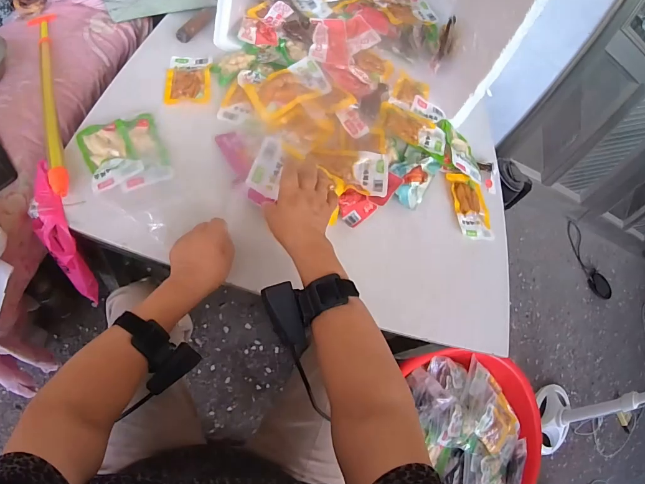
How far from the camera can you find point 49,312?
2.359 ft

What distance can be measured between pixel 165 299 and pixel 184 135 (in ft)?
0.962

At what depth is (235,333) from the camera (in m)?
0.922

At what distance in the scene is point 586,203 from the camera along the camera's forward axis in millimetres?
1544

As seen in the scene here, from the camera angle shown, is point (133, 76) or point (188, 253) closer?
point (188, 253)

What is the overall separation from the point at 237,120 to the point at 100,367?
17.44 inches

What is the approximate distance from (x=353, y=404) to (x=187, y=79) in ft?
1.886

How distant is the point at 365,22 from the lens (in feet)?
2.426

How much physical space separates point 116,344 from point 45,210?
260mm

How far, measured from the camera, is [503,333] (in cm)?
61.1

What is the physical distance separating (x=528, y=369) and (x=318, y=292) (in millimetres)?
1198

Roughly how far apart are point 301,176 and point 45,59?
0.595m

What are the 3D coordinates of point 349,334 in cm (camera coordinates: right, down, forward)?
(3.0, 9.4, 38.5)

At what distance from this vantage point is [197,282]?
0.417m

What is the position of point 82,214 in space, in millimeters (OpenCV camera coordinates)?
(-328, -35, 451)

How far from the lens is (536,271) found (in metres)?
1.405

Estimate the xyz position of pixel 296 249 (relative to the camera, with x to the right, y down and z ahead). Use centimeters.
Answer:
(-3.1, 0.8, 44.6)

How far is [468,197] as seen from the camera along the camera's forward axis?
0.692 metres

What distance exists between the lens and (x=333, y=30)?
0.723 metres

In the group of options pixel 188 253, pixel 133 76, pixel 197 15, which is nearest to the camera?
pixel 188 253

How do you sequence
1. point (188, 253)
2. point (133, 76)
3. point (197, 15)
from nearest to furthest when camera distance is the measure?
1. point (188, 253)
2. point (133, 76)
3. point (197, 15)

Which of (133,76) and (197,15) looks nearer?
(133,76)
